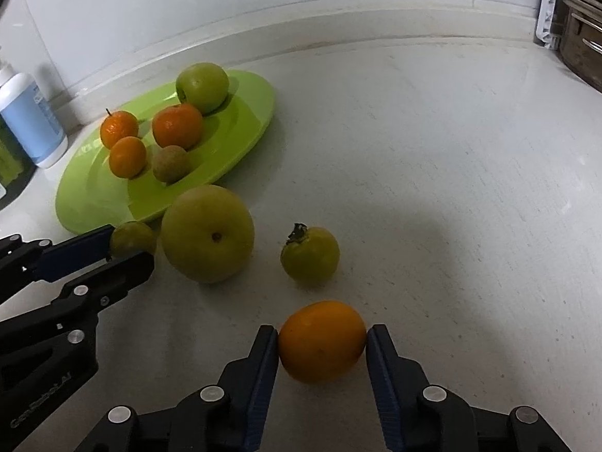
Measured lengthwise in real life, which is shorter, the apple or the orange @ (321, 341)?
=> the orange
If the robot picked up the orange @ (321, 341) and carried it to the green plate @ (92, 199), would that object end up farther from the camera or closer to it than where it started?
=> farther
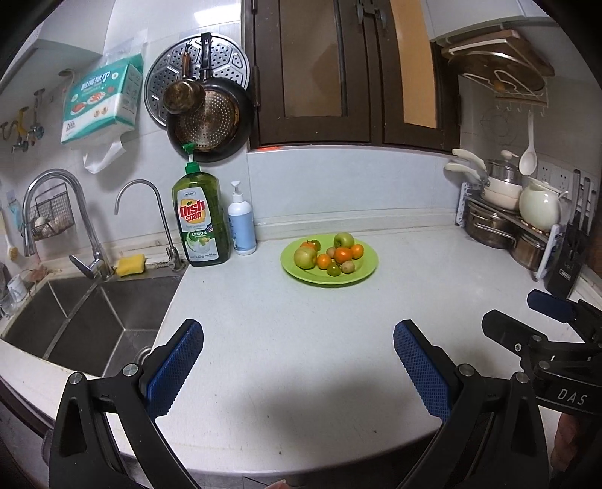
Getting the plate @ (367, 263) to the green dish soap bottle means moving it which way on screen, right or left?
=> left
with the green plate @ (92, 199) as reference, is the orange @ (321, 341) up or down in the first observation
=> down
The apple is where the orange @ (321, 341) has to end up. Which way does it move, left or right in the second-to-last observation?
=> left
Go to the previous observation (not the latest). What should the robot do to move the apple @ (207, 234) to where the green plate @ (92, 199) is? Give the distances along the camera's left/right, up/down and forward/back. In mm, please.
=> left by 142 mm; up by 35 mm; forward by 77 mm
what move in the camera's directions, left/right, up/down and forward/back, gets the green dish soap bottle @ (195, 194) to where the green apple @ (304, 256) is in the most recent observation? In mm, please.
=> right by 237 mm; down by 137 mm; forward by 29 mm
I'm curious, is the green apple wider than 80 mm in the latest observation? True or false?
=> false
